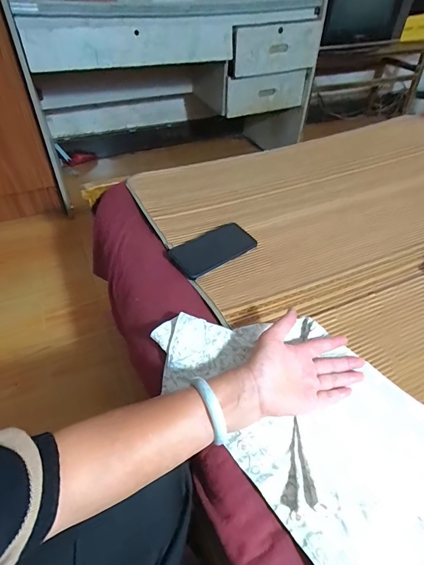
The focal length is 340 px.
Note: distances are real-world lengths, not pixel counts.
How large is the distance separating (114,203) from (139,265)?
230mm

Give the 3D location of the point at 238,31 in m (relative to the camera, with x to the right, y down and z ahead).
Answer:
(0.091, -0.858, 1.162)

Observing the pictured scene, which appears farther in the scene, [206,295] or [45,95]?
[45,95]

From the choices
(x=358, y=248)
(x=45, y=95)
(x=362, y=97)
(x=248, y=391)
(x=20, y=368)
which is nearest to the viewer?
(x=248, y=391)

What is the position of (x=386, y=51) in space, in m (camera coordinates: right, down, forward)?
(0.864, -1.142, 1.683)

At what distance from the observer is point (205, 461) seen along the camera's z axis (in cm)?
39.1

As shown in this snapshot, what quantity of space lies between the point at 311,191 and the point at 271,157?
167 millimetres

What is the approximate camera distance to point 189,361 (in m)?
0.451

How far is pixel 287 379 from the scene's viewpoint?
397 mm

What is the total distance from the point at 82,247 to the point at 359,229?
96.9cm

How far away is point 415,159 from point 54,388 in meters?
1.167

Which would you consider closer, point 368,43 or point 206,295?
point 206,295

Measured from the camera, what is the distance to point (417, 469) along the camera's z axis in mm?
366

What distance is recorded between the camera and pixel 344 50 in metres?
1.547

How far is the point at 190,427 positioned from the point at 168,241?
0.373m

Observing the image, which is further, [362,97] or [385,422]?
[362,97]

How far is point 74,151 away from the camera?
184.9 centimetres

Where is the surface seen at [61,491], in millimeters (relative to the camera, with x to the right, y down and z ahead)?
(-132, 183, 298)

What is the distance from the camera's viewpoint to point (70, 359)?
0.984 meters

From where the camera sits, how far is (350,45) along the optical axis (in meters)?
1.511

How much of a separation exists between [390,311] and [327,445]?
260mm

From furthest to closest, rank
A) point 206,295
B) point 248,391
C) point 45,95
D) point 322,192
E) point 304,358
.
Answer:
point 45,95 → point 322,192 → point 206,295 → point 304,358 → point 248,391

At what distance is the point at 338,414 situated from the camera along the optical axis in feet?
1.343
